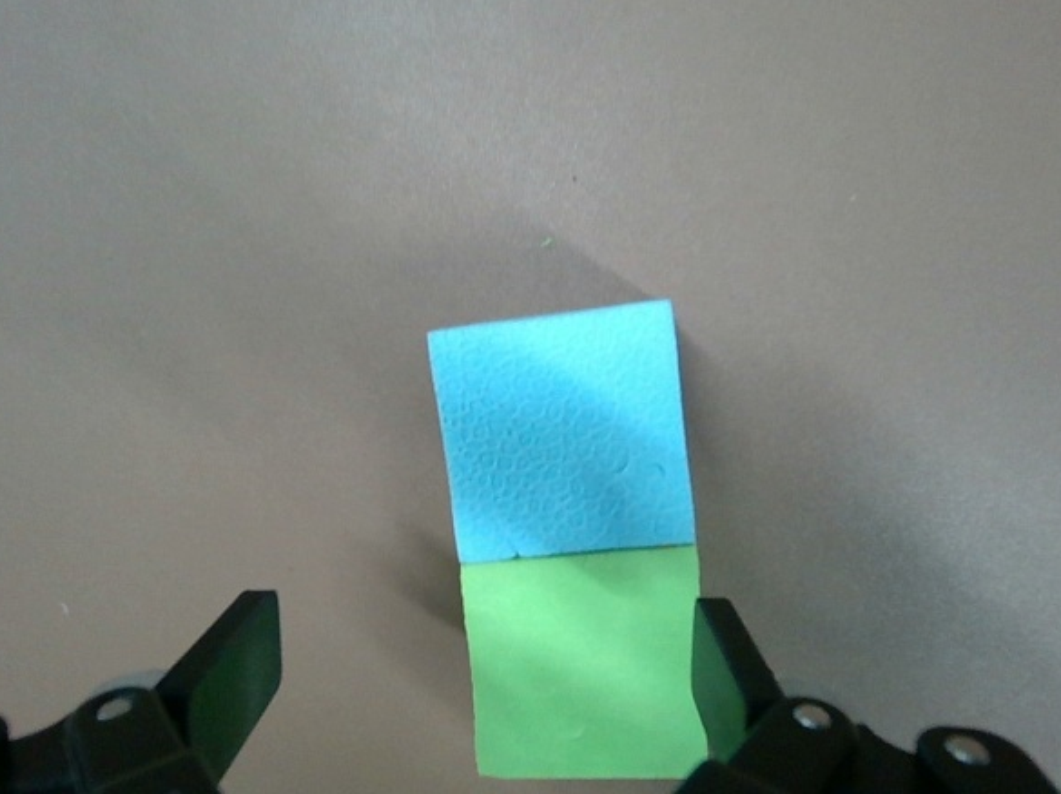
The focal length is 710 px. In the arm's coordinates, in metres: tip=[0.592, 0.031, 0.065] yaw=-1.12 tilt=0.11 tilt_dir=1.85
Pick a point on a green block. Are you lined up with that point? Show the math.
Green block: at (581, 639)
Going straight down, the gripper lands at: (497, 607)
Error right in the picture ≈ 0.021 m
Error up in the picture ≈ -0.007 m
Picture right, in the arm's axes = (cos(yaw), sin(yaw)) = (cos(-1.12), sin(-1.12)) = (0.436, -0.900)
Picture up, in the arm's axes = (-sin(yaw), cos(yaw)) = (0.900, 0.436)
Move = error right · picture right + error up · picture up = 0.021 · (0.436, -0.900) + (-0.007) · (0.900, 0.436) = (0.003, -0.022) m
Goal = tip + move = (0.592, 0.031) + (0.003, -0.022) = (0.595, 0.009) m
Distance to move = √(0.003² + (-0.022)²) = 0.022 m
Lined up (within 0.02 m)? 0.022 ≥ 0.02, so no
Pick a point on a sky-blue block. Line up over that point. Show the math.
Sky-blue block: at (559, 408)
Going straight down, the gripper lands at: (497, 607)
Error right in the picture ≈ 0.017 m
Error up in the picture ≈ 0.052 m
Picture right, in the arm's axes = (cos(yaw), sin(yaw)) = (cos(-1.12), sin(-1.12)) = (0.436, -0.900)
Picture up, in the arm's axes = (-sin(yaw), cos(yaw)) = (0.900, 0.436)
Move = error right · picture right + error up · picture up = 0.017 · (0.436, -0.900) + 0.052 · (0.900, 0.436) = (0.054, 0.007) m
Goal = tip + move = (0.592, 0.031) + (0.054, 0.007) = (0.646, 0.038) m
Distance to move = √(0.054² + 0.007²) = 0.054 m
Already lined up (within 0.02 m)? 0.054 ≥ 0.02, so no
